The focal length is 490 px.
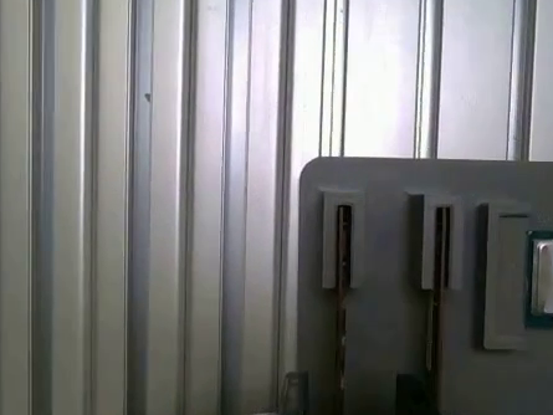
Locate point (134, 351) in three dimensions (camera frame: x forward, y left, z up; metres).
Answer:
(0.208, 0.059, -0.060)

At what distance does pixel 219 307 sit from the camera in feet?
0.675

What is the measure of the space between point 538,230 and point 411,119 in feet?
0.220

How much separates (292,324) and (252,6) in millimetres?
132

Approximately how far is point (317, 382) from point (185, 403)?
0.057 m

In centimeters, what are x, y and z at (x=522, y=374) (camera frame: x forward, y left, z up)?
(19.0, -10.1, -6.9)

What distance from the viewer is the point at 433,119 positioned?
0.201 meters

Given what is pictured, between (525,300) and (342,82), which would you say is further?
(342,82)

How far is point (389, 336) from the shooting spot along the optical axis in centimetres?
19.3

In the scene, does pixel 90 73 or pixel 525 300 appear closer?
pixel 525 300

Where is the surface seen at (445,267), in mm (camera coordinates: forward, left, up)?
(186, -66, -24)

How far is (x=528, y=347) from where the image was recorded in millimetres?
190

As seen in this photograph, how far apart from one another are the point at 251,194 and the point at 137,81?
0.215ft

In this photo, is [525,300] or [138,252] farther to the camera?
[138,252]

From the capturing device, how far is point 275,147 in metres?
0.205

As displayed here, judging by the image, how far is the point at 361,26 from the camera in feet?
0.666

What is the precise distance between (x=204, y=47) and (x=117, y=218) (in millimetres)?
78

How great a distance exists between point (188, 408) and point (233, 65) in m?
0.144

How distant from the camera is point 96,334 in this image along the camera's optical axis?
8.22 inches

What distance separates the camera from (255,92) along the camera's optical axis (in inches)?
8.09

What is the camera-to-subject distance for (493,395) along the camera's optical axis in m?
0.190
